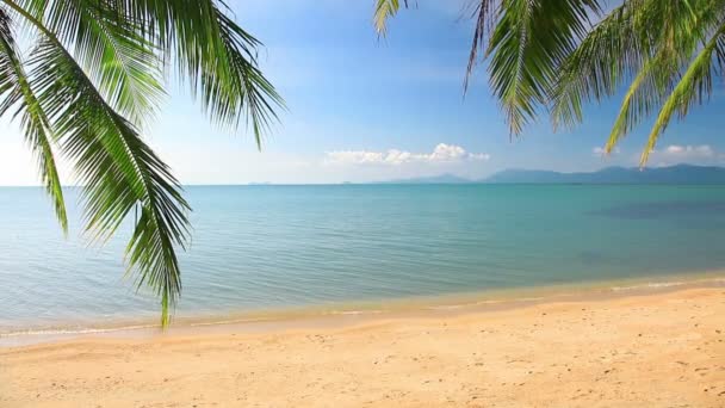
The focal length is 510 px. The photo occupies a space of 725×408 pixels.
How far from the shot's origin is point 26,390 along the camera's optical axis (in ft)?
20.4

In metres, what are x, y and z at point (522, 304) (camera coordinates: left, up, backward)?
(-3.52, -2.21, -11.10)

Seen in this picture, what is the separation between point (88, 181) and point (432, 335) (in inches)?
242

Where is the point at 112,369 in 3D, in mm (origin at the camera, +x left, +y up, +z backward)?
(3486, -2304, -7062)

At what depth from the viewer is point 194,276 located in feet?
50.1

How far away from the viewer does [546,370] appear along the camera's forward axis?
6.01m

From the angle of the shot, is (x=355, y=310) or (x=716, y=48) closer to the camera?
(x=716, y=48)

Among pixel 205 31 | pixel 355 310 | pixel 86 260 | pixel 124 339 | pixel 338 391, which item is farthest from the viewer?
pixel 86 260

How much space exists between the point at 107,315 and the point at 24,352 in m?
2.76

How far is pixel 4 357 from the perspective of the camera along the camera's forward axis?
25.2ft

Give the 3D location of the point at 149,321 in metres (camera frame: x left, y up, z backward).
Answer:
(4.27, -2.35, -10.15)

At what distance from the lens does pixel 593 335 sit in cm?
763

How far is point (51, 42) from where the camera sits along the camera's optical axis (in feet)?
10.6

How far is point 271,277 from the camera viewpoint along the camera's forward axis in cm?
1479

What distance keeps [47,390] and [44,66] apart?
482 cm

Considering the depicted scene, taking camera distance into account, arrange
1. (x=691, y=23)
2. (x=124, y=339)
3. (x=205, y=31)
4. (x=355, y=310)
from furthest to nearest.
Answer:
(x=355, y=310) → (x=124, y=339) → (x=691, y=23) → (x=205, y=31)

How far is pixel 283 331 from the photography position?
9.21 meters

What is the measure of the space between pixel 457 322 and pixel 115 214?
7.33m

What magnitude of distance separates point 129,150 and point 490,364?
5074mm

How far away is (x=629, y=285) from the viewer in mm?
13406

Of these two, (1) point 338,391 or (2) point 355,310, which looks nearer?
(1) point 338,391

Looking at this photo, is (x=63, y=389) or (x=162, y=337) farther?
(x=162, y=337)

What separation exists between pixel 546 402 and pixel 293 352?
151 inches
